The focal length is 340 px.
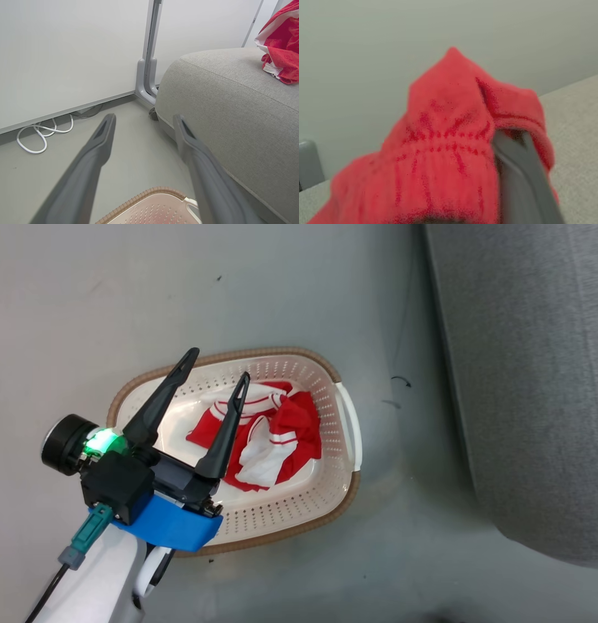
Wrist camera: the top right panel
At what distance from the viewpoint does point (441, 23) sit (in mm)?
636

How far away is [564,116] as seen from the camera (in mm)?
428

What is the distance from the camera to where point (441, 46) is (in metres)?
0.661

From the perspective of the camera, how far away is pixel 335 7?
1.725 feet

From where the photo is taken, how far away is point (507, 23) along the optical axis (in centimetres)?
72.3

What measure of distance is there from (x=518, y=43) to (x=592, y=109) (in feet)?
1.243

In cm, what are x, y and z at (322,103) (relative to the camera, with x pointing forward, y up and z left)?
(59.8, 1.5, 21.3)

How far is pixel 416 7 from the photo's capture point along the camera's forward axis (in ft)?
1.940

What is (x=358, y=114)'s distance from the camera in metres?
0.646

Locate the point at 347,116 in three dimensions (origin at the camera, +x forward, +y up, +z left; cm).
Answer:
(63.7, -0.7, 18.2)

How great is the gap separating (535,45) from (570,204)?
1.881 ft

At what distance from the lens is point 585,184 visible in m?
0.319

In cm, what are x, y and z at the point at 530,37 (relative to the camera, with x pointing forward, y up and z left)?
(78.5, 18.1, -20.0)

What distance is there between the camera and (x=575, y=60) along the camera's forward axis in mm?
932

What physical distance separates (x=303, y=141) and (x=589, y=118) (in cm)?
47.4
